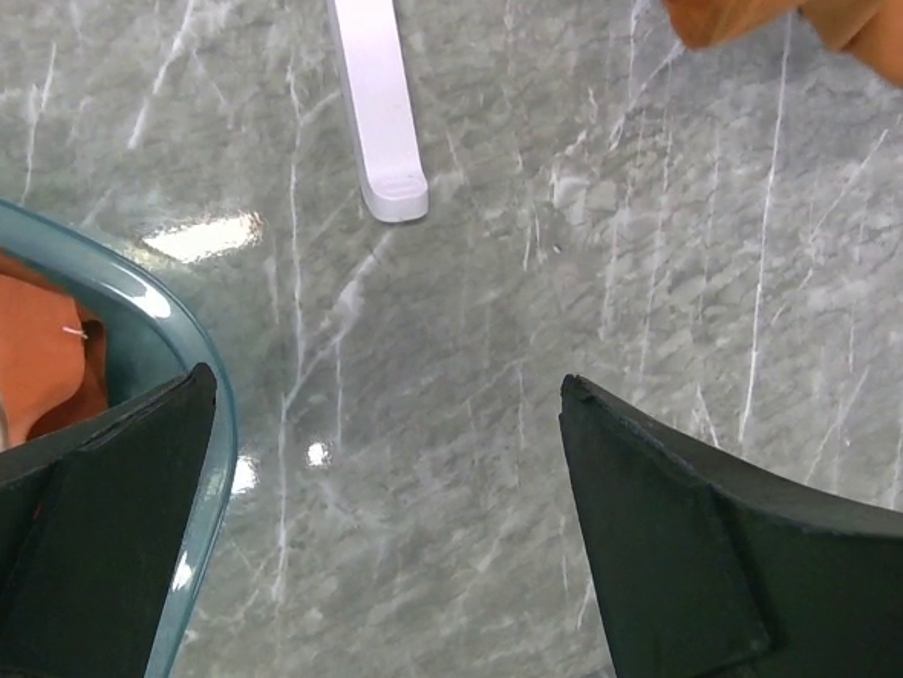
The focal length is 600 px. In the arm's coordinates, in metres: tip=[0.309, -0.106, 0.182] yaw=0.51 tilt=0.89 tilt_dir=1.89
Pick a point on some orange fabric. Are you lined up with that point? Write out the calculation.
Orange fabric: at (844, 5)
Going straight down, the gripper lands at: (328, 342)
Error right in the image ≈ 0.188 m
Error up in the image ≈ 0.139 m
Image right, in the arm's axes = (cos(yaw), sin(yaw)) = (cos(0.51), sin(0.51)) = (0.873, 0.488)
Image up, in the arm's axes = (-sin(yaw), cos(yaw)) = (-0.488, 0.873)
Move = error right × image right + error up × image up = 0.188 × (0.873, 0.488) + 0.139 × (-0.488, 0.873) = (0.096, 0.213) m
Goal = tip + move = (0.309, -0.106) + (0.096, 0.213) = (0.405, 0.107) m
Length of the move = √(0.096² + 0.213²) = 0.234 m
Lined up (within 0.02 m)? 0.234 ≥ 0.02, so no
